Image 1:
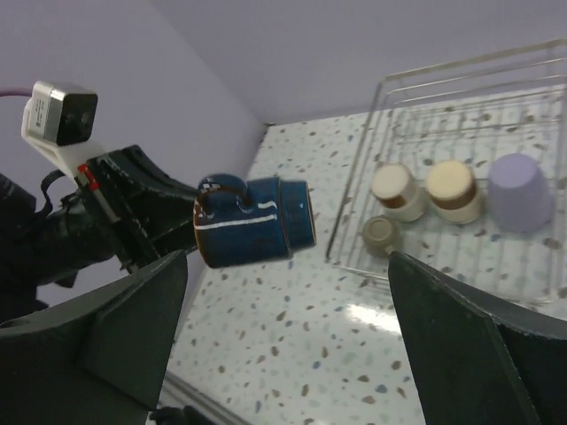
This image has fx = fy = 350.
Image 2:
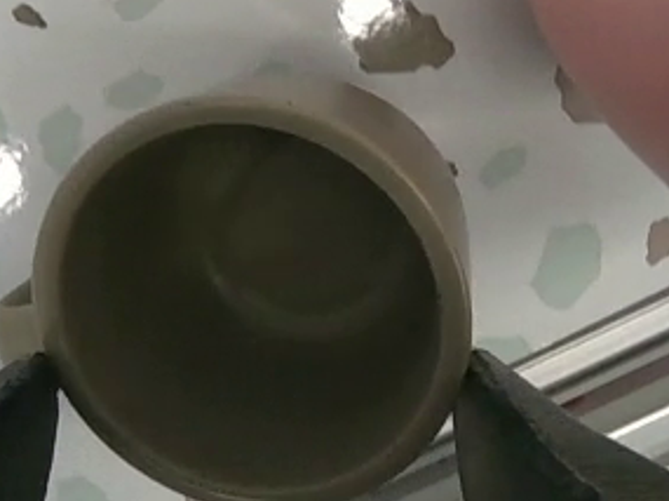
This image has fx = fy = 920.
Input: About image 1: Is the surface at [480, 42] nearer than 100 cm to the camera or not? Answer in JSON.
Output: {"estimate": true}
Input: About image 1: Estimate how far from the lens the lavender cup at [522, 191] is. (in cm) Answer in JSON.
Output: {"estimate_cm": 42.6}
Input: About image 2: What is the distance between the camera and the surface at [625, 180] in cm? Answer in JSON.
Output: {"estimate_cm": 19.9}
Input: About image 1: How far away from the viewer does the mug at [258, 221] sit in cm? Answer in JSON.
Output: {"estimate_cm": 22.9}
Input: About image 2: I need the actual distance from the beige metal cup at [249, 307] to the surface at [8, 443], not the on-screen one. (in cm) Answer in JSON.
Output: {"estimate_cm": 7.6}
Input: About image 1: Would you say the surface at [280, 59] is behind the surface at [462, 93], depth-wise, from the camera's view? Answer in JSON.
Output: {"estimate": true}
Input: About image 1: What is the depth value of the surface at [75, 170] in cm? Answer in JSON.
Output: {"estimate_cm": 25.3}
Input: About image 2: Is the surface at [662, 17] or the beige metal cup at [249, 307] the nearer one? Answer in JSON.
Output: {"estimate": "surface at [662, 17]"}
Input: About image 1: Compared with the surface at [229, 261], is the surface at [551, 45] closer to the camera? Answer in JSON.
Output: {"estimate": false}
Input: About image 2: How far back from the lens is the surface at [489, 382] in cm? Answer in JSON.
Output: {"estimate_cm": 12.9}
